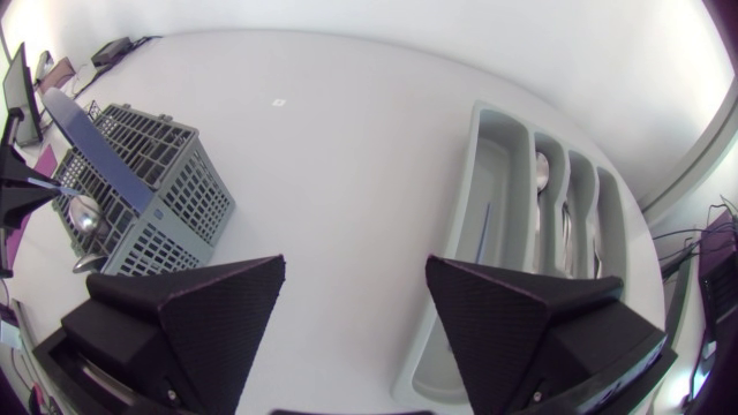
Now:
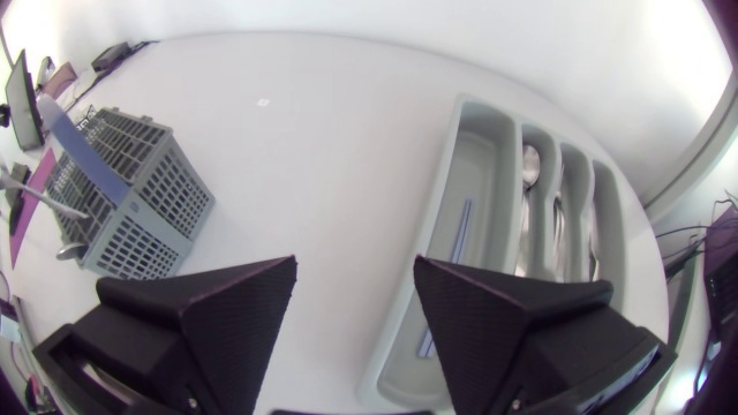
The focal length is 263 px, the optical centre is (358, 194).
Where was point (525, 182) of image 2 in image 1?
[537, 188]
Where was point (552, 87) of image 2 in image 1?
[557, 93]
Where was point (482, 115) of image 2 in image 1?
[497, 123]
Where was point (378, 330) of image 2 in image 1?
[407, 330]
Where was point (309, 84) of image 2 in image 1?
[324, 86]
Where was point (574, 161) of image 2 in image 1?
[580, 167]
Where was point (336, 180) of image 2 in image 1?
[359, 184]
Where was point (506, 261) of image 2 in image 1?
[525, 262]
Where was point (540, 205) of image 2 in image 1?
[550, 209]
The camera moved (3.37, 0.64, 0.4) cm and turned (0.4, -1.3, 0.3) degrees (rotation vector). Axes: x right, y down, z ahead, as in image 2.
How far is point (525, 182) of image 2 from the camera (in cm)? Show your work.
Match in image 1: (537, 188)
Lens distortion: too large to triangulate
Depth ~ 28.9 cm
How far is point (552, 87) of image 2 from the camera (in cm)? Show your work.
Match in image 1: (557, 93)
Lens distortion: too large to triangulate
Depth ~ 43.1 cm
